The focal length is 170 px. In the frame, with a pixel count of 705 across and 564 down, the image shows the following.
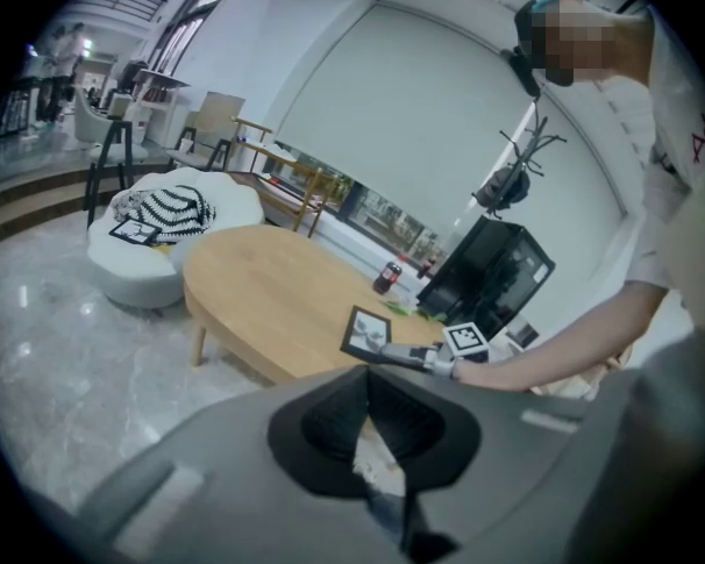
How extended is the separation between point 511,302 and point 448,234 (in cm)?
74.4

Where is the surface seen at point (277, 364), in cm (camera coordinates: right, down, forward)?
(-12.3, 13.5, 26.1)

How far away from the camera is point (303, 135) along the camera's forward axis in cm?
123.0

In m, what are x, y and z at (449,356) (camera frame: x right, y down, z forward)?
(0.161, 0.127, 0.256)

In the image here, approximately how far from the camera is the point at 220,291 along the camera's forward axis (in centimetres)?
29.7

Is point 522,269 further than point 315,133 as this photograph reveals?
No

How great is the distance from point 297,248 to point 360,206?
43.91 inches

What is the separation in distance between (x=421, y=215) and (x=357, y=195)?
0.566m

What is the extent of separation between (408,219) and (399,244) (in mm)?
253

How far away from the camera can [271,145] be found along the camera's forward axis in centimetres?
89.1

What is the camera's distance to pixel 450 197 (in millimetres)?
1196

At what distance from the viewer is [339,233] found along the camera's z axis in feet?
4.282

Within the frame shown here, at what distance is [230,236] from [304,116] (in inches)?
59.32

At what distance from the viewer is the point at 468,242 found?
0.848 metres

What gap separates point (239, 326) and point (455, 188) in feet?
5.193

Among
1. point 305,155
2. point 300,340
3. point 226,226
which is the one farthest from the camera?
point 305,155

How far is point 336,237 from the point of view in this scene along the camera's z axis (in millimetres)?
1324

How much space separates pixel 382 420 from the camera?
8.3cm

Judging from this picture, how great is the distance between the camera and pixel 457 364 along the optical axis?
0.791 ft

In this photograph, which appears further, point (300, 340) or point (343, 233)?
point (343, 233)

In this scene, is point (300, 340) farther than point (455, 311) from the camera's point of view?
No

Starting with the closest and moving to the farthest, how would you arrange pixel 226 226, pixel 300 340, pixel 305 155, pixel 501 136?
pixel 300 340, pixel 226 226, pixel 501 136, pixel 305 155

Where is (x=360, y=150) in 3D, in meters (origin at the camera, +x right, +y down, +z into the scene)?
(0.050, -1.064, 1.205)
